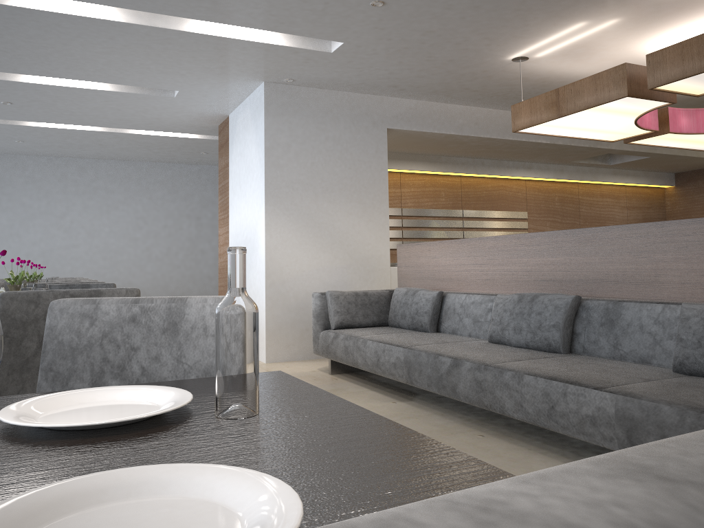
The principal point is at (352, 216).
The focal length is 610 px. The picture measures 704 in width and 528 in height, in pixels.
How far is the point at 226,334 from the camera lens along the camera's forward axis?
706 mm

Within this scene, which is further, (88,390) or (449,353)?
(449,353)

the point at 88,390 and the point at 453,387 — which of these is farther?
the point at 453,387

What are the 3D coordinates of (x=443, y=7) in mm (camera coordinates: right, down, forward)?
(597, -1369, 3983)

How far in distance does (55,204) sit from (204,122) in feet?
10.9

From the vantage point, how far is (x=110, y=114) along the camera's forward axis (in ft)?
21.4

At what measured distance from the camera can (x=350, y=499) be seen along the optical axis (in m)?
0.45

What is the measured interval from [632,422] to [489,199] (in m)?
6.06

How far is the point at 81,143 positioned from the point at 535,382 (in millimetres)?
7082

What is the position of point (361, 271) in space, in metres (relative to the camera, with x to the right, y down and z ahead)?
(0.09, 0.53, 5.74)

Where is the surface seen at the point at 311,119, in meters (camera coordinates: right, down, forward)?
(-0.37, -0.90, 5.65)

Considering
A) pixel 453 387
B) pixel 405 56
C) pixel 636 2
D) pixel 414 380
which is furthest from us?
pixel 405 56

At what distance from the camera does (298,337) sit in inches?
213

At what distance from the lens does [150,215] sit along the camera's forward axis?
9320 mm

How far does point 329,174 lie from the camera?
18.6ft

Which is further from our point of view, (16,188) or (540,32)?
(16,188)

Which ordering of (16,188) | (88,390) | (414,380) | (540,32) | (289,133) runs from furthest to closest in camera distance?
(16,188) → (289,133) → (540,32) → (414,380) → (88,390)

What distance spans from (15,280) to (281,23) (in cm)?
236

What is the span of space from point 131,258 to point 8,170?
81.8 inches

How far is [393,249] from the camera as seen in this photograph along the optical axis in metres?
7.37

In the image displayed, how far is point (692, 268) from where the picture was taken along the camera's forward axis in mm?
2811

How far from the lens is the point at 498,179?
8145 millimetres

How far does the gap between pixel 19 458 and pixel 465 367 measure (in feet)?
8.72
